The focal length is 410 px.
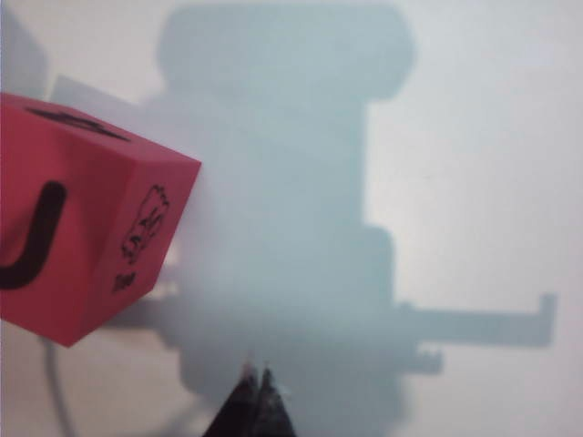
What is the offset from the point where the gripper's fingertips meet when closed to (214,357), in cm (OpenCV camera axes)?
(-2.1, 1.4, 5.6)

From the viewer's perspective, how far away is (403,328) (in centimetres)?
14.5

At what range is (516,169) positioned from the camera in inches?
5.36

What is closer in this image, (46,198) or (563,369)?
(46,198)

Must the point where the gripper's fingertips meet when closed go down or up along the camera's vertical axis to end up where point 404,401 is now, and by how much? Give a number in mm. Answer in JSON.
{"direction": "down", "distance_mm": 28}

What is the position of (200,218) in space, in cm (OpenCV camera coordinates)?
(-3.4, 0.0, 14.6)

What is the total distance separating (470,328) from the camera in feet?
0.471

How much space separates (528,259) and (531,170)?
0.030 metres

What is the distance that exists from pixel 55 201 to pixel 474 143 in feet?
0.401

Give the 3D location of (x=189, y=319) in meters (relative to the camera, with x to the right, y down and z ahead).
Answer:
(-0.039, 0.037, 0.150)

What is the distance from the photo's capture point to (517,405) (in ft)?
0.478

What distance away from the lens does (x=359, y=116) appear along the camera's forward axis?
0.138m

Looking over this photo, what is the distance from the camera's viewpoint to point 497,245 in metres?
0.139

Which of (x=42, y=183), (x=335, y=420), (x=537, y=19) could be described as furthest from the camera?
(x=335, y=420)

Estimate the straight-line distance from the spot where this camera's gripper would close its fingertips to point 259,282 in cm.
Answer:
5.3

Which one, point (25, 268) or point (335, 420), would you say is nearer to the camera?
point (25, 268)

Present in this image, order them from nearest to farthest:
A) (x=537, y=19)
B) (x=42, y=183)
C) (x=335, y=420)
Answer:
(x=42, y=183), (x=537, y=19), (x=335, y=420)

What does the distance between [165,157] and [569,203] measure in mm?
128

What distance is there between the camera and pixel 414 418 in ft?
0.488

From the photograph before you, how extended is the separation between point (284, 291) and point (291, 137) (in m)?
0.054

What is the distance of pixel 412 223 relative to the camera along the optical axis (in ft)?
0.461

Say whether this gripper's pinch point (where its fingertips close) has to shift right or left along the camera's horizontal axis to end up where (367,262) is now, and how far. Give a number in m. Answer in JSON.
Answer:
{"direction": "right", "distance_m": 0.033}

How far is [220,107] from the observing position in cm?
14.0

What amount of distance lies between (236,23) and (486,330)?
0.134 m

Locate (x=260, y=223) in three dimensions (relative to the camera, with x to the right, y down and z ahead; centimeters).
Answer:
(-1.3, 0.2, 14.4)

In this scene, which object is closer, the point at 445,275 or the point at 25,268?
the point at 25,268
